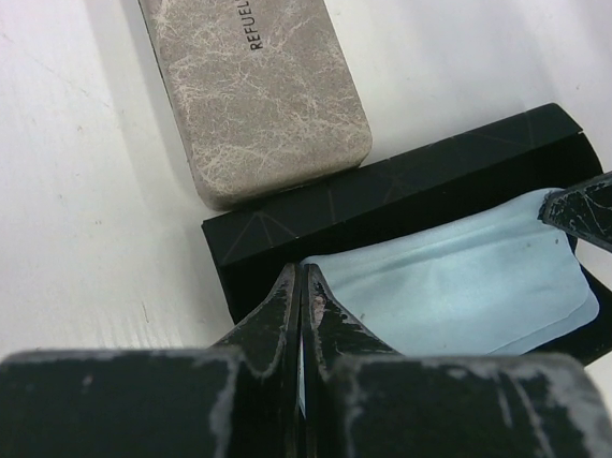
The range from the camera to the surface at 302,39 is 15.4 centimeters.
Weighing the surface at 187,75 against the surface at 97,78 for camera distance, the nearer is the surface at 187,75.
The depth of the surface at 472,73 exceeds that of the surface at 199,281 by 4.0 centimeters.
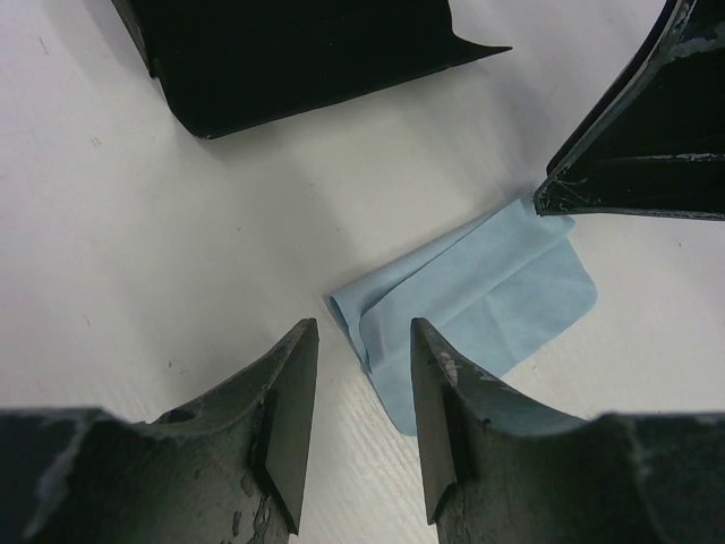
The range from the camera to the surface at 444,389 is 8.7 centimeters.
Weighing the surface at 505,96 against the surface at 309,355 for camera distance, the nearer is the surface at 309,355.
The depth of the surface at 522,65 exceeds that of the surface at 170,90 by 8.1 centimeters.
